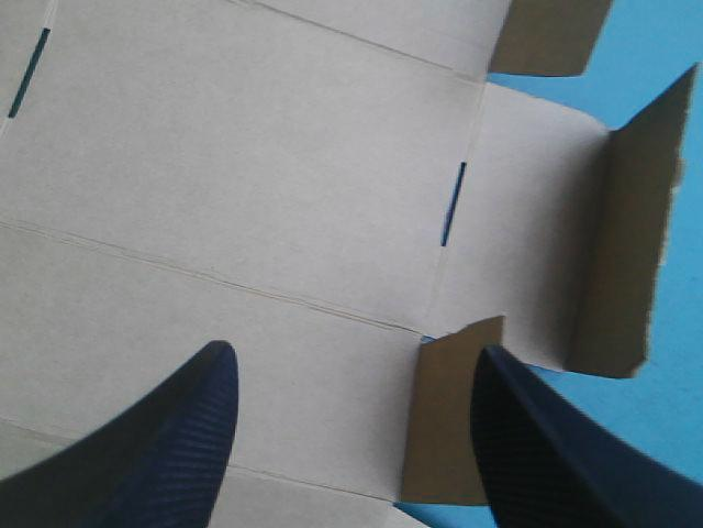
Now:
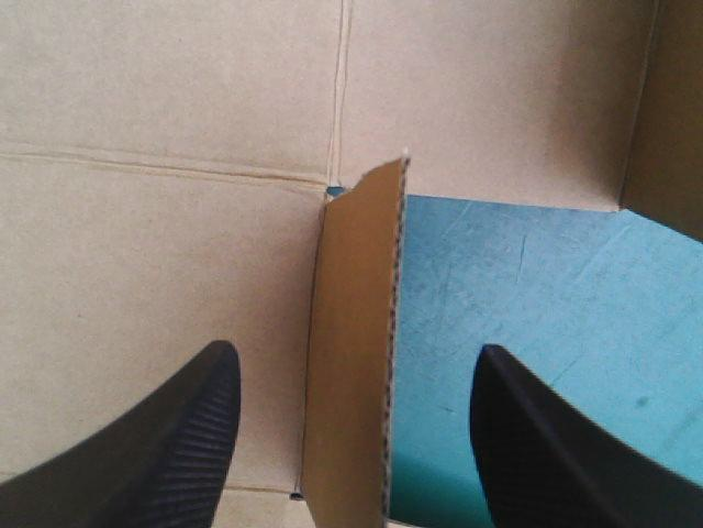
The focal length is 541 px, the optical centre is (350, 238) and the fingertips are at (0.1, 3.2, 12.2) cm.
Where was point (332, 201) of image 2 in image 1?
[430, 341]
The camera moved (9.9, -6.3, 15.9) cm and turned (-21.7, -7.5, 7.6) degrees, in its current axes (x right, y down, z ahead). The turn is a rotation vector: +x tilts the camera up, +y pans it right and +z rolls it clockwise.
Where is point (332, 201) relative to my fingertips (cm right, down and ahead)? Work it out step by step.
Same point in image 1: (430, 341)
Lens distortion: small
Corrected for the turn = (430, 341) rotated by (21.7, 7.5, -7.6) degrees = (505, 117)
Shift in x = 505 − 332 = 173 px
Pixels from centre = 505 − 350 = 155 px
Depth = (focal length × move right − pixels from centre × move ahead) / shift = (541 × 9.9 − 155 × 15.9) / 173 = (5355.9 − 2464.5) / 173 = 2891.4 / 173 = 16.7 cm
Right of the camera = (x − centre x) × depth / focal length = (332 − 350) × 16.7 / 541 = -0.6 cm
Down from the camera = (y − centre y) × depth / focal length = (201 − 238) × 16.7 / 541 = -1.1 cm
Offset = (right, down, depth) − fingertips = (-0.6, -1.1, 16.7) − (0.1, 3.2, 12.2) = (-0.7, -4.3, 4.5) cm
Between the fingers? no
